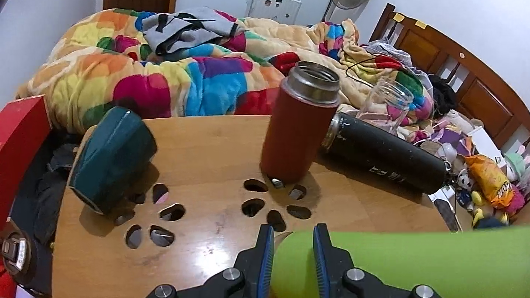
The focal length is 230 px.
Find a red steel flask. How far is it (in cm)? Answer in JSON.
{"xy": [299, 127], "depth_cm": 20.5}
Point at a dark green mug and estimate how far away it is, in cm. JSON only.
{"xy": [111, 160], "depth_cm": 14.7}
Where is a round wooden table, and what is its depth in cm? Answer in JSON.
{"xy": [207, 246], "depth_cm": 18.5}
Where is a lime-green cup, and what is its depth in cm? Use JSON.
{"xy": [424, 268], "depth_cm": 8.5}
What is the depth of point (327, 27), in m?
0.906
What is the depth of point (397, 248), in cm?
10.2
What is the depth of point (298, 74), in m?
0.184
